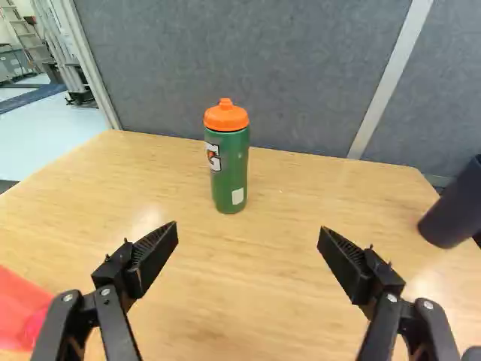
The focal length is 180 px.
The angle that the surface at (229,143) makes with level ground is 84 degrees.
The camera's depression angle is 40 degrees.
